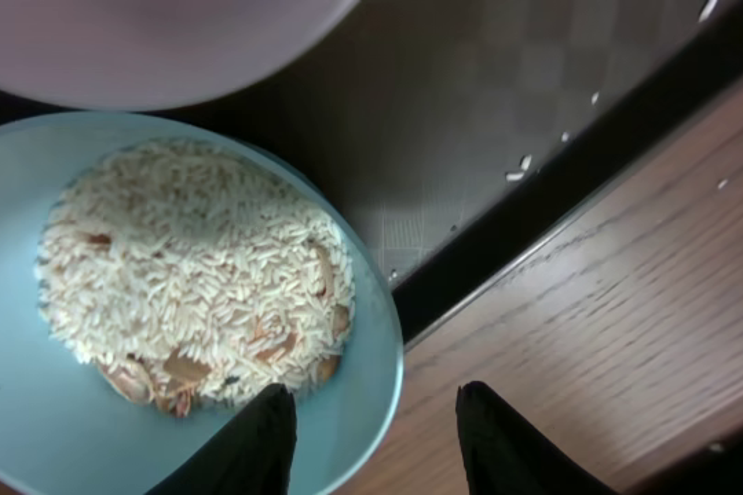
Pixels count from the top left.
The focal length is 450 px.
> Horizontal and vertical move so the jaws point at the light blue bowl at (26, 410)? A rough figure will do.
Left 101 mm; down 28 mm.
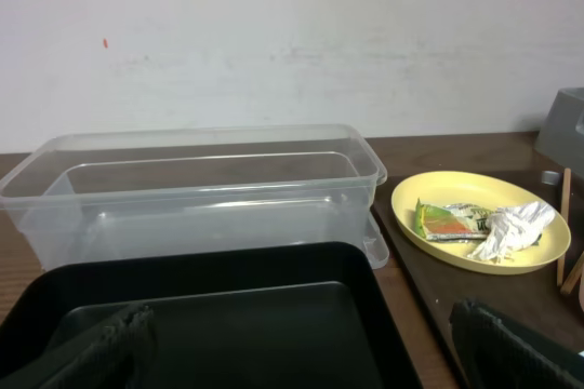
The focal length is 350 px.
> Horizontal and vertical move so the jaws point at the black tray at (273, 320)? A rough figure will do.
Left 23 mm; down 150 mm.
